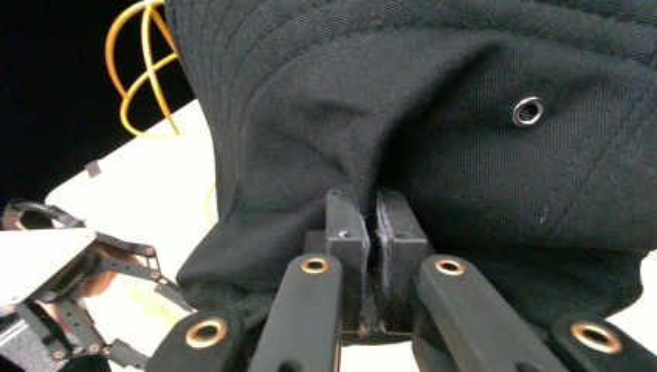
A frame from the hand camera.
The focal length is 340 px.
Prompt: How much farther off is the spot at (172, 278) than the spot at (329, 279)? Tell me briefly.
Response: Relative to the spot at (329, 279), the spot at (172, 278) is further back by 34.2 centimeters.

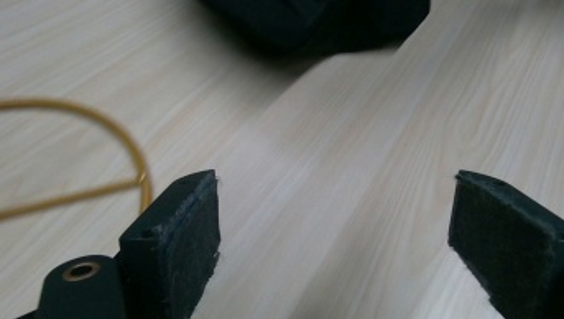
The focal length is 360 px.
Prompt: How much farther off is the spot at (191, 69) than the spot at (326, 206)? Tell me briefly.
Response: Relative to the spot at (326, 206), the spot at (191, 69) is further back by 6.0 centimeters.

